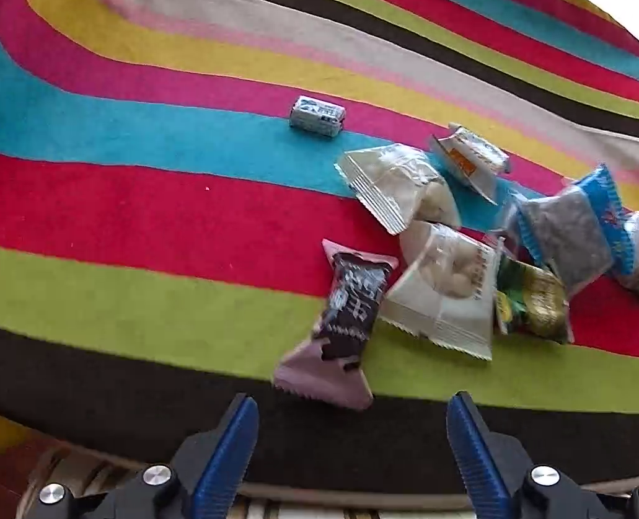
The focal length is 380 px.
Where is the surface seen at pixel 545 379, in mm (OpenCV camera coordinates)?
(126, 65, 179)

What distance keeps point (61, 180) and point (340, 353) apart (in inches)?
7.71

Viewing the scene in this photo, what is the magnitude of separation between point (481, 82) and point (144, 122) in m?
0.338

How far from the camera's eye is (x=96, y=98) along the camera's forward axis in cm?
23.1

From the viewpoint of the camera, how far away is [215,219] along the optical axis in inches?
7.73

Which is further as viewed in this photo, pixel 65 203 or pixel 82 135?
pixel 82 135

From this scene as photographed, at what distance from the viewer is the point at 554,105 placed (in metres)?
0.385

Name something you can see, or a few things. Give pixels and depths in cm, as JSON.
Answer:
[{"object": "blue-edged bag", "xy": [570, 232], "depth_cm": 19.9}, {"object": "pink-and-black wrapper", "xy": [347, 322], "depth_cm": 14.8}, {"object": "small blue-white packet", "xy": [316, 115], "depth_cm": 23.8}, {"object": "green packet", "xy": [533, 300], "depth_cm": 18.7}]

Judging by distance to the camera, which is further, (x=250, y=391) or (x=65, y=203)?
(x=65, y=203)

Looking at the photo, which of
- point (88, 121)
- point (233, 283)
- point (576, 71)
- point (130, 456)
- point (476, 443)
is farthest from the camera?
point (576, 71)

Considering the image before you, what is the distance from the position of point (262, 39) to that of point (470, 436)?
0.335m

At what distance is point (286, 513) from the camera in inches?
5.06

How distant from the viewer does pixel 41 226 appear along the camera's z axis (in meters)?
0.174

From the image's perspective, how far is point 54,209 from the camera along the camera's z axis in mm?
181

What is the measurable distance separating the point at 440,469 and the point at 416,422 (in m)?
0.025

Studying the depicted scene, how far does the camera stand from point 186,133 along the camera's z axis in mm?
228

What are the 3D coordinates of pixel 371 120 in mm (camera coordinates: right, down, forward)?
(37, -104, 271)

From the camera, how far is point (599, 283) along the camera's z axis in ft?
0.763
